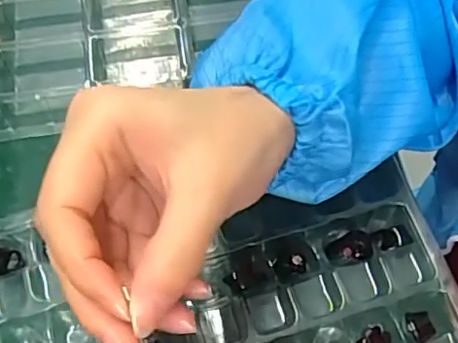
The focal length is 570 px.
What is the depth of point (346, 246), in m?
0.290
